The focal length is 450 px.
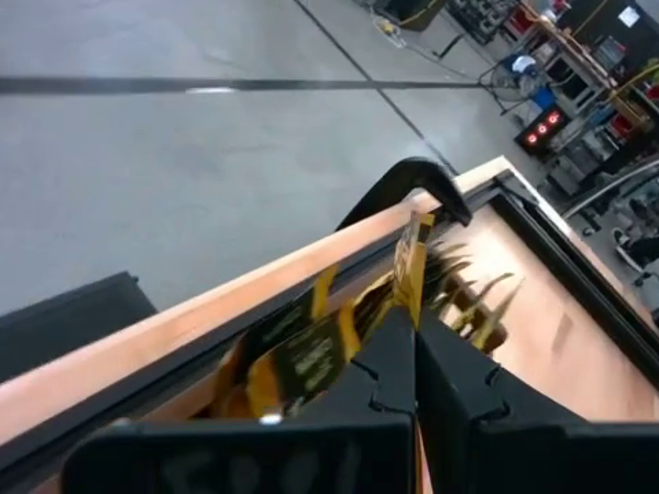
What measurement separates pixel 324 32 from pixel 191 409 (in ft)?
10.179

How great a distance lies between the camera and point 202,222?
1367mm

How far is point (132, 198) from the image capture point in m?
1.297

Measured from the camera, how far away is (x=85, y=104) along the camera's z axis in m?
1.434

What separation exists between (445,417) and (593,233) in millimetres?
3796

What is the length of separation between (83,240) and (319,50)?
6.551ft

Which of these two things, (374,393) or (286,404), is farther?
(286,404)

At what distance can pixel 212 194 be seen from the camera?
1.464m

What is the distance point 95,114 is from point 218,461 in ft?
5.289

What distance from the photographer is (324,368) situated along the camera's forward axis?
14.9 cm

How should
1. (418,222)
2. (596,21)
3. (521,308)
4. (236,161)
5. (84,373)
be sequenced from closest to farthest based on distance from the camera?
(418,222)
(84,373)
(521,308)
(236,161)
(596,21)

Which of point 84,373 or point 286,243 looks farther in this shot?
point 286,243

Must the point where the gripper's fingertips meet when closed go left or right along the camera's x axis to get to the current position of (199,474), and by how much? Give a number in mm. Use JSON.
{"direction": "left", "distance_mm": 32}

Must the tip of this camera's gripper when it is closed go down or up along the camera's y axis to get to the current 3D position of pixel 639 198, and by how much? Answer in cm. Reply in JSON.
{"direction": "up", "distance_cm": 11.6}

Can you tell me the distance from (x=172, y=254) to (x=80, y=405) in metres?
1.142

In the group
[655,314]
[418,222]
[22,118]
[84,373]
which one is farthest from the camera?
[22,118]

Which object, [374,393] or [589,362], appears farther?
[589,362]

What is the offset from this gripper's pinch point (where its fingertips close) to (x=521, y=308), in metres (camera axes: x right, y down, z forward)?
(0.153, 0.036, 0.281)

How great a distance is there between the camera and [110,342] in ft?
0.615

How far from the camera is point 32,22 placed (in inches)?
60.84

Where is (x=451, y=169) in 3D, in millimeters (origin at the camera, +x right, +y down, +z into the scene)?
(737, -469, 2632)

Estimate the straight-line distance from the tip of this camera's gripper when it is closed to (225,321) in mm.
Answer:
131

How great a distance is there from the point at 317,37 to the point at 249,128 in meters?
1.313

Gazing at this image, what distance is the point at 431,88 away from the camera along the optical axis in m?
3.416

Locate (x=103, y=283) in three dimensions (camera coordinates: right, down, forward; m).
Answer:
(-0.275, 0.045, 0.574)

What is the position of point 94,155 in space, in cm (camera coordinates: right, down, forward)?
(-65.9, -25.7, 132.5)

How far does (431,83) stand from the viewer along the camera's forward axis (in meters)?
3.486
